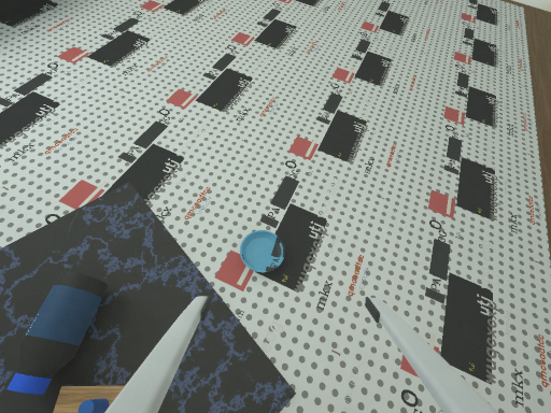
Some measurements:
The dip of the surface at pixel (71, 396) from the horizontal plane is 0°.
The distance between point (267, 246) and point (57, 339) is 24.6 cm.
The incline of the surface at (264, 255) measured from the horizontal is 0°.
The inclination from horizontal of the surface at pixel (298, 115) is 0°.
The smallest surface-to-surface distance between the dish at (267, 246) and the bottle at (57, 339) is 15.8 cm.
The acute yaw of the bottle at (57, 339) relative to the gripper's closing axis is 81°.
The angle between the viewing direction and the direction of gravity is 32°.
